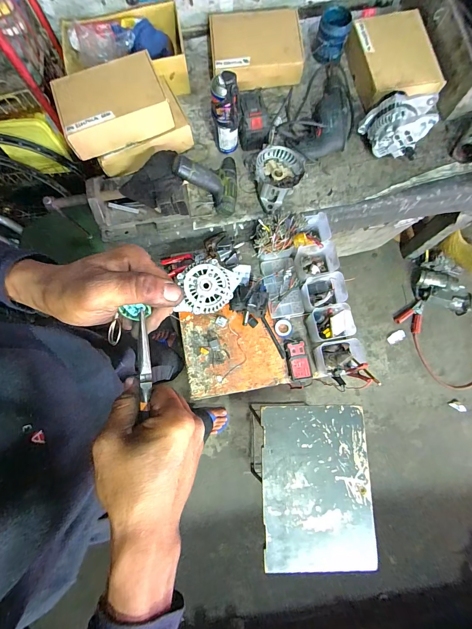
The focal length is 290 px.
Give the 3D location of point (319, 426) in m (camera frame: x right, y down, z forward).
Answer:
(0.226, 0.303, 0.778)

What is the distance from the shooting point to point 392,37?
0.878 m

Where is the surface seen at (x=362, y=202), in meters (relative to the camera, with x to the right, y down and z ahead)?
(0.375, -0.331, 0.853)

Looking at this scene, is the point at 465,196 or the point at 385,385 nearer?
the point at 465,196

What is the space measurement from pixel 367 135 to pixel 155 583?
106.9 centimetres

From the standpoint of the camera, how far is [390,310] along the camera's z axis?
1401 millimetres

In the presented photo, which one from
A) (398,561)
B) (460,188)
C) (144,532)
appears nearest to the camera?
(144,532)

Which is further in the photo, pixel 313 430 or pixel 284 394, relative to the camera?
pixel 284 394

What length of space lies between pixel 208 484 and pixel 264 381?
72.5cm

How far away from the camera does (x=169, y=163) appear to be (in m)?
0.733

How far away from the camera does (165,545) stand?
210mm

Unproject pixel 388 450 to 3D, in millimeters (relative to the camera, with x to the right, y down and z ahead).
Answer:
(695, 621, 1315)

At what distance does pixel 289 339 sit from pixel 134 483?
68.3 cm

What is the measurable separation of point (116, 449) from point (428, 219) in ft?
4.914

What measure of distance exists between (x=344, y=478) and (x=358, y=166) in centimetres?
89.5

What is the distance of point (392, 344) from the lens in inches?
53.61

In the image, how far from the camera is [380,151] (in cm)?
84.8

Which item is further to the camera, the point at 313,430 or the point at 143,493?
the point at 313,430

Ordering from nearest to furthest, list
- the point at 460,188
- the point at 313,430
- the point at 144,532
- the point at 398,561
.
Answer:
the point at 144,532 → the point at 313,430 → the point at 460,188 → the point at 398,561

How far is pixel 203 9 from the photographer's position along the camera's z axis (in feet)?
2.975

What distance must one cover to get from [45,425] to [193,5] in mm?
1220

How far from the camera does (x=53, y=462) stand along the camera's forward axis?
270mm

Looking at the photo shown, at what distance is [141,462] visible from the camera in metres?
0.206
